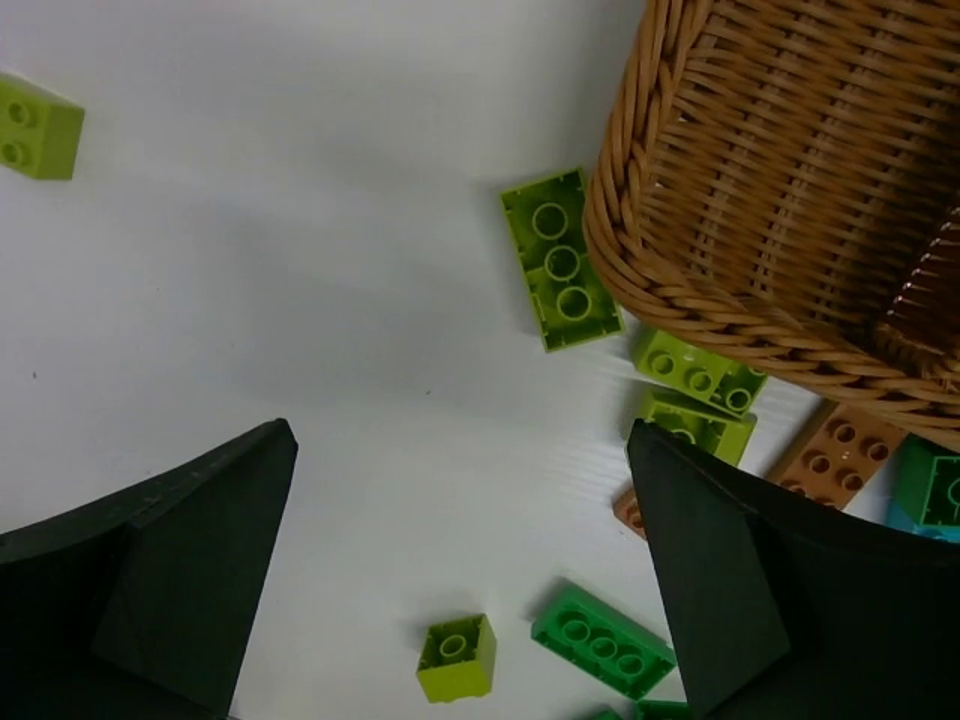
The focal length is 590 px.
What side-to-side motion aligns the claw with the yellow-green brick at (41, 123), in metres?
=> 0.168 m to the left
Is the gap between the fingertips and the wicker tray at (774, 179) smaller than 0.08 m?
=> No
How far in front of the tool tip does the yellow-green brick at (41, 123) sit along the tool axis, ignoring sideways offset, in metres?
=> 0.139 m
